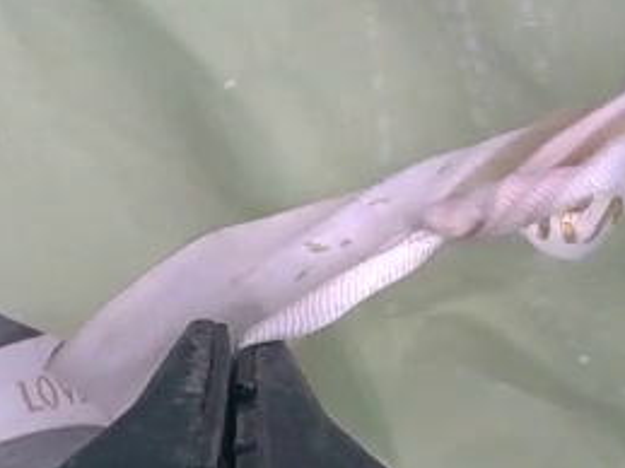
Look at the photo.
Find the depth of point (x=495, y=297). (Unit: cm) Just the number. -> 26.1
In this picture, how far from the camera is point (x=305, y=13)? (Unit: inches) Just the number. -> 10.4
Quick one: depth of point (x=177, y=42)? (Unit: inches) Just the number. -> 10.2
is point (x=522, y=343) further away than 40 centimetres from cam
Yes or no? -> No
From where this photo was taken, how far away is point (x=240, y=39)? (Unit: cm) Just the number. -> 26.0
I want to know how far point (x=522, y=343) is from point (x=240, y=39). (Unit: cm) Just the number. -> 10.3
